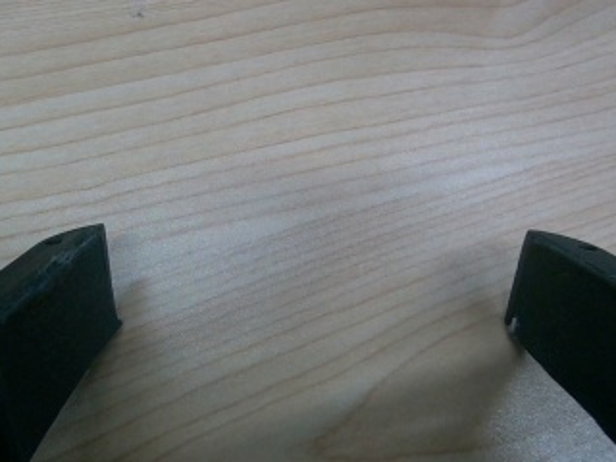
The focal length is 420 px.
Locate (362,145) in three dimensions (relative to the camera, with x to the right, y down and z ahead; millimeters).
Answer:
(15, -25, 121)

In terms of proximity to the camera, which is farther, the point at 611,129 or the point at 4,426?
the point at 611,129

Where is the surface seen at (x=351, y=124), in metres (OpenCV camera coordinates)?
(0.012, -0.031, 0.124)

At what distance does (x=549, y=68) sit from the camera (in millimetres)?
140

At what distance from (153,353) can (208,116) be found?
0.224 ft

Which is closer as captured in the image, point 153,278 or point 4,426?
point 4,426

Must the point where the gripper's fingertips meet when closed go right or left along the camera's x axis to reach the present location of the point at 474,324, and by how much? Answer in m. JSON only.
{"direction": "right", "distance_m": 0.040}

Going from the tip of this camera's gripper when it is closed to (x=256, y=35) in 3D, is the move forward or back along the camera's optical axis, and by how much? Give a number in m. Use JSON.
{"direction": "forward", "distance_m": 0.023}

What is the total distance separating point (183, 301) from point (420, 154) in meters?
0.076

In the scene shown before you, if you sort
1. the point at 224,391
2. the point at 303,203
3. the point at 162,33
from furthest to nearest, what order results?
the point at 162,33 > the point at 303,203 > the point at 224,391

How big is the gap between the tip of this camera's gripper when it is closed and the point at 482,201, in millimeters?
50

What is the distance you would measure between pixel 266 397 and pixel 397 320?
0.115ft

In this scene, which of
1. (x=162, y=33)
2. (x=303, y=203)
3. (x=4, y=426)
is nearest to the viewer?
(x=4, y=426)

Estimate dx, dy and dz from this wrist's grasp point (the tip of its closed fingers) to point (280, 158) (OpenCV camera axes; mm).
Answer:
(-8, -28, 3)

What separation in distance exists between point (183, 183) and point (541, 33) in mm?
129

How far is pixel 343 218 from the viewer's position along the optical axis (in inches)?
4.37

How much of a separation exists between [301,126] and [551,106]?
0.252 feet

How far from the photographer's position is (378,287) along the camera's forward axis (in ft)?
0.341

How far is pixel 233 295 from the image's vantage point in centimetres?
10.0

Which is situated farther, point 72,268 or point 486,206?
point 486,206

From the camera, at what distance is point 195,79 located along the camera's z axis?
0.414 ft

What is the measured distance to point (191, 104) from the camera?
12.2 centimetres

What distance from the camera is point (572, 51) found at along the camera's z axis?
5.67 inches

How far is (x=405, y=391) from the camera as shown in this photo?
94 mm

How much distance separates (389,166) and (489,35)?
65mm

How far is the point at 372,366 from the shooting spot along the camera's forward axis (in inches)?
3.77

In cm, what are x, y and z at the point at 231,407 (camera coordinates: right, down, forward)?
(-1.7, 3.8, 8.9)
